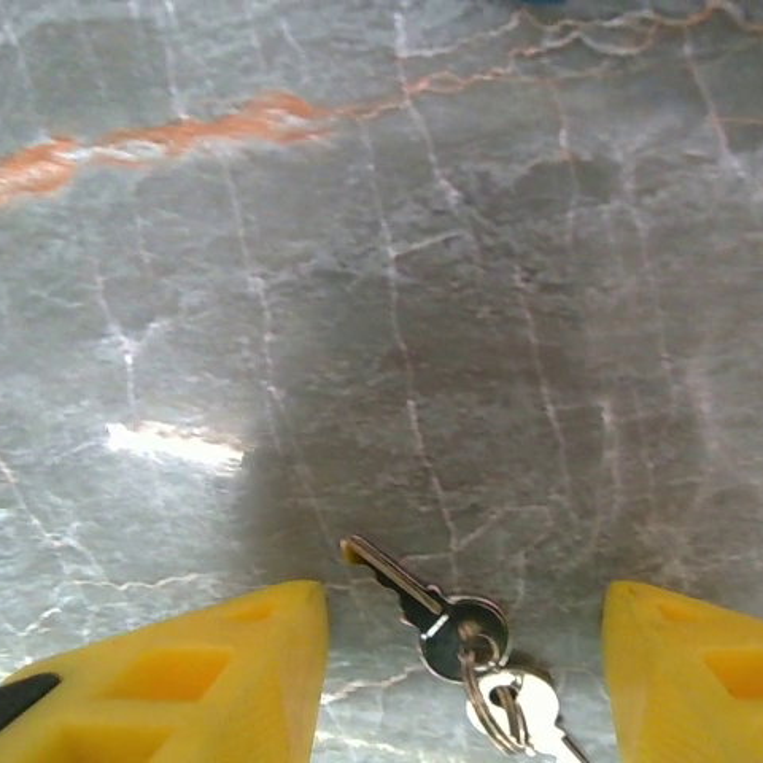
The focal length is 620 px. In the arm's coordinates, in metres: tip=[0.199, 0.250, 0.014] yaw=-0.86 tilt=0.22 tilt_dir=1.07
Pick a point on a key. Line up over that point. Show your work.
Key: pixel (409, 585)
Where the gripper would land: (467, 606)
Offset right in the picture ≈ -0.009 m
Offset up in the picture ≈ 0.004 m
Picture right, in the arm's axes = (cos(yaw), sin(yaw)) = (cos(-0.86), sin(-0.86)) = (0.652, -0.758)
Picture up, in the arm's axes = (-sin(yaw), cos(yaw)) = (0.758, 0.652)
Move = offset right × picture right + offset up × picture up = -0.009 × (0.652, -0.758) + 0.004 × (0.758, 0.652) = (-0.003, 0.009) m
New position = tip + move = (0.199, 0.250) + (-0.003, 0.009) = (0.196, 0.259) m
Distance to move = √((-0.003)² + 0.009²) = 0.009 m
Lined up to begin with (within 0.02 m)? 0.009 < 0.02, so yes
